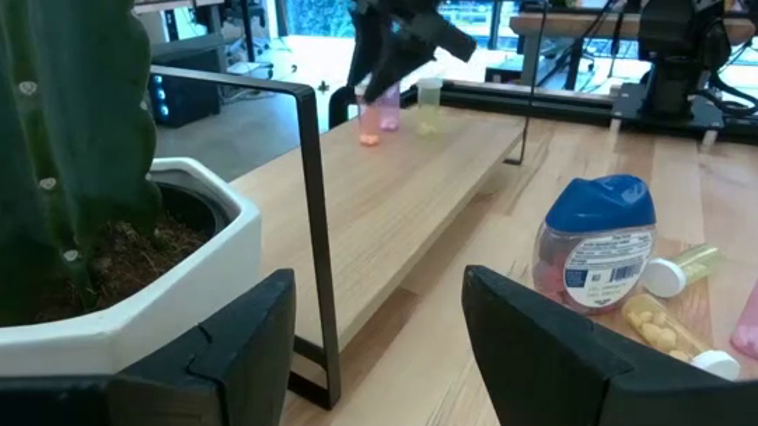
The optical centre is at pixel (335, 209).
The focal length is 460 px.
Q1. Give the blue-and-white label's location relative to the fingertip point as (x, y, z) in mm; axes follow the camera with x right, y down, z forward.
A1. (161, 15, 179)

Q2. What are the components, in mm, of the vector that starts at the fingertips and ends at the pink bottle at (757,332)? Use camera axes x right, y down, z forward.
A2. (247, 56, 165)

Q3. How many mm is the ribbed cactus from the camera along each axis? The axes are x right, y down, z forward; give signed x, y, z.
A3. (-79, -41, 111)

